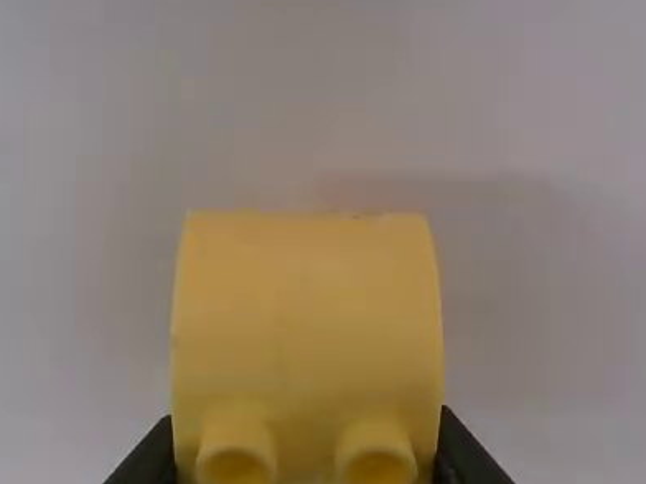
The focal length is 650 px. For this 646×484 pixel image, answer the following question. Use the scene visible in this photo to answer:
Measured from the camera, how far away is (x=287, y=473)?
0.265 ft

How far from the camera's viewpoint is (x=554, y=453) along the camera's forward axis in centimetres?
13.6

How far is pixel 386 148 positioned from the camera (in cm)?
10.8

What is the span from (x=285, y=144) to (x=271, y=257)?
2.8 centimetres

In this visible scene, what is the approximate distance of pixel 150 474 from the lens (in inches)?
2.86

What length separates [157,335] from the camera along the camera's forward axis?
0.404ft

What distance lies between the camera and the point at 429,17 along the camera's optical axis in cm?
9.8

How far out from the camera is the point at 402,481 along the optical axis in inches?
3.08

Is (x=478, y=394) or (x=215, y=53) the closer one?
(x=215, y=53)

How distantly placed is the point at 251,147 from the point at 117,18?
0.095 feet

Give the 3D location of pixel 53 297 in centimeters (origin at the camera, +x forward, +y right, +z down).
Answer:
(11.9, -5.1, 1.0)

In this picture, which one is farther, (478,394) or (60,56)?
(478,394)

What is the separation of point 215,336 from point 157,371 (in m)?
0.053

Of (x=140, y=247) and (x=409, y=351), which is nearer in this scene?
(x=409, y=351)

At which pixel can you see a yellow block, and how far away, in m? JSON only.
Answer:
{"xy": [307, 325], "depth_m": 0.080}

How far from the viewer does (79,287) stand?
119mm

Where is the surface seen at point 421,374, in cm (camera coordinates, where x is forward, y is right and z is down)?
(8.0, 1.2, 1.6)

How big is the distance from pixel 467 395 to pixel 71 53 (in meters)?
0.095
